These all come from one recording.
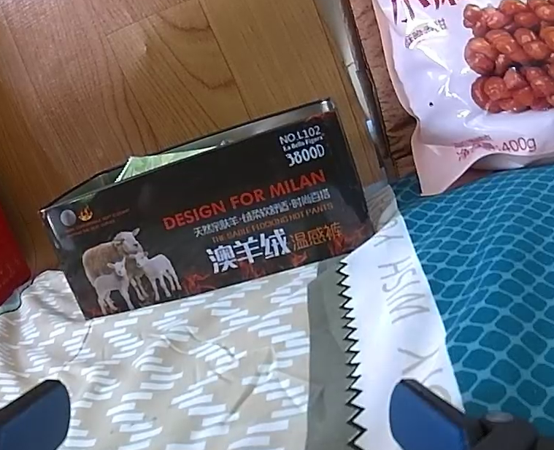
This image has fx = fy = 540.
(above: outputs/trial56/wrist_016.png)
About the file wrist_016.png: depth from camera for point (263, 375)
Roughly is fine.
23 cm

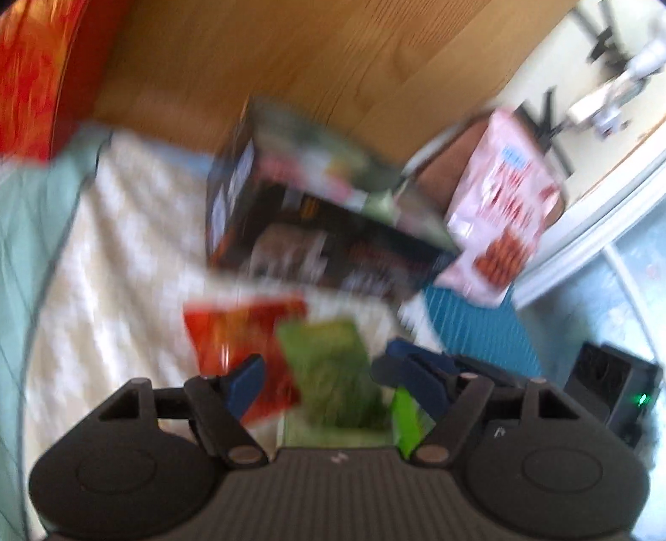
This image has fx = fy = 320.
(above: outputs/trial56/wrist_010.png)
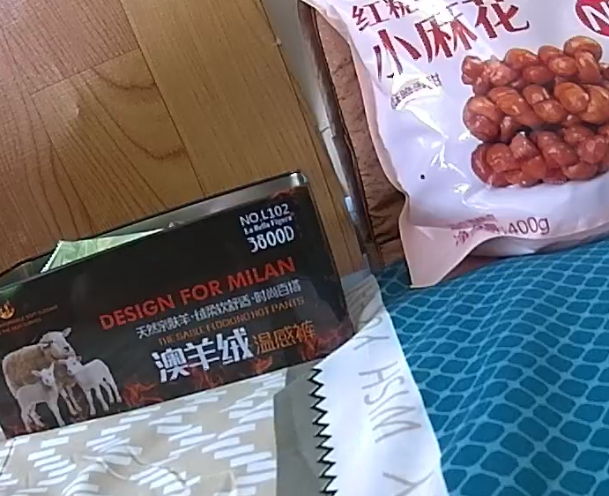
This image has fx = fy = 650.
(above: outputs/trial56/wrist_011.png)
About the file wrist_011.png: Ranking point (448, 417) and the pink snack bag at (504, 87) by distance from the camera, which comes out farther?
the pink snack bag at (504, 87)

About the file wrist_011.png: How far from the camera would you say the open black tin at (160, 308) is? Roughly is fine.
32 cm

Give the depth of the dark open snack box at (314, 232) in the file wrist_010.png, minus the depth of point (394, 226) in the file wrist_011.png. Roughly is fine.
-28 cm

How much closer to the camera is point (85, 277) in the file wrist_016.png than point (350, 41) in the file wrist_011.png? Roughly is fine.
5 cm

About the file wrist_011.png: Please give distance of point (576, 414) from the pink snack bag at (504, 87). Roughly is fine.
20 cm

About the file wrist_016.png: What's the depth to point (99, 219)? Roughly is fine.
33 cm

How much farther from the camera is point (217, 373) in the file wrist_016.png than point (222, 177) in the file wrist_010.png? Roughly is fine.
3 cm

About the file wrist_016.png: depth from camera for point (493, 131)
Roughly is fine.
34 cm

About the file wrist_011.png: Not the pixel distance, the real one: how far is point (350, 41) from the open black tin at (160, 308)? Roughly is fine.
20 cm

